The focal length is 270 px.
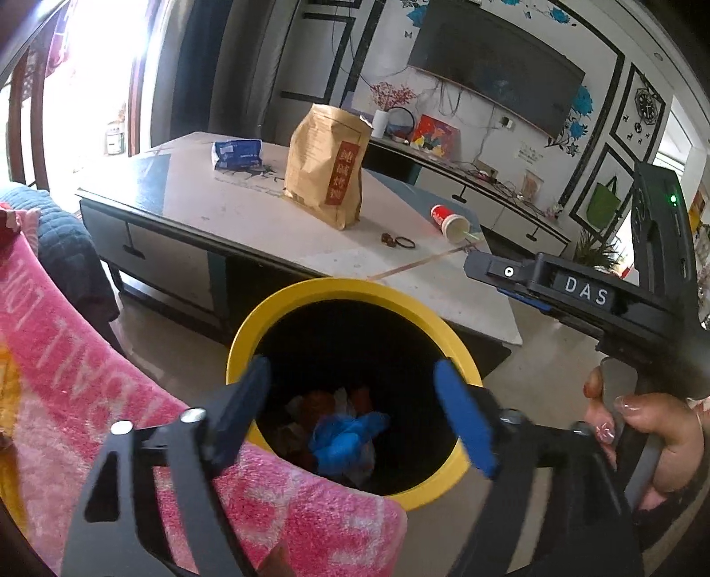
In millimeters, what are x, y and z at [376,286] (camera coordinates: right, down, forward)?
(29, -7, 353)

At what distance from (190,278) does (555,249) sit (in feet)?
7.268

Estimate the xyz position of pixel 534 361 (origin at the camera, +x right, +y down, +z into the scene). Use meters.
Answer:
(0.992, 0.386, 1.228)

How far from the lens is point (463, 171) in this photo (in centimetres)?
164.9

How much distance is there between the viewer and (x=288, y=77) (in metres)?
1.621

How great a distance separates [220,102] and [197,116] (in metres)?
0.248

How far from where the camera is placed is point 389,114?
1.576 m

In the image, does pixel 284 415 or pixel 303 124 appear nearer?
pixel 284 415

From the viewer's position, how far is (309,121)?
0.519m

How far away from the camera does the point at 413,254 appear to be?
612 mm

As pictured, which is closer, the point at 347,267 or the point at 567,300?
the point at 567,300

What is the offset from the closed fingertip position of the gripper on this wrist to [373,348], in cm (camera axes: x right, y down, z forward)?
(2.9, 4.6, 25.6)

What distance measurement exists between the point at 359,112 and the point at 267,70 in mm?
766

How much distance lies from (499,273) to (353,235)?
1.578 ft

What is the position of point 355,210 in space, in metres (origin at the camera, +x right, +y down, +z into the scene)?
(0.005, -0.188, 0.616)

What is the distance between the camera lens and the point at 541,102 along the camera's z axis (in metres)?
1.269

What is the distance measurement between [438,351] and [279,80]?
7.155 ft

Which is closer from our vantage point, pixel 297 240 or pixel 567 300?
pixel 567 300

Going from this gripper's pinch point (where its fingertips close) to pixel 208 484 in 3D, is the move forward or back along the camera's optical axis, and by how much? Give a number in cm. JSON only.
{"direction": "back", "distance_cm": 8.7}

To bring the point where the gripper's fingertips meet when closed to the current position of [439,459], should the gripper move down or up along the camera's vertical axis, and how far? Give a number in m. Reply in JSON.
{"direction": "down", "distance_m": 0.143}

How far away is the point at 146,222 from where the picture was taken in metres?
0.479

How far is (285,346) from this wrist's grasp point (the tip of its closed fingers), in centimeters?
21.3

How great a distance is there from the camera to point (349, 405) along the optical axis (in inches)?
16.76

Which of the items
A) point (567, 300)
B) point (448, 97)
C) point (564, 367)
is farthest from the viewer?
point (448, 97)

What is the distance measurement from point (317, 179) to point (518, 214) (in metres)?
1.628

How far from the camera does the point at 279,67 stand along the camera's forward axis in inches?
56.31

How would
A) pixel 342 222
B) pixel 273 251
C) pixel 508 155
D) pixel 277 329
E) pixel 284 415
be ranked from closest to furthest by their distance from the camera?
pixel 277 329 → pixel 284 415 → pixel 273 251 → pixel 342 222 → pixel 508 155
